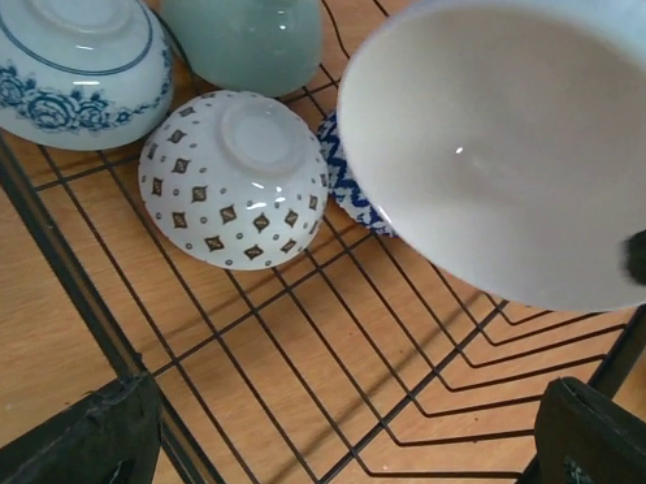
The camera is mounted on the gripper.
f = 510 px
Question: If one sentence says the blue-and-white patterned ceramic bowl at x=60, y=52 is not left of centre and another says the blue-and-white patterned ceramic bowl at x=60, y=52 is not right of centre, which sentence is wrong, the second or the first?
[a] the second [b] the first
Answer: [b] the first

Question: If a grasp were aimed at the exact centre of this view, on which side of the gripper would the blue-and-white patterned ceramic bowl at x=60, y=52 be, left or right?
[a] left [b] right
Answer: [a] left

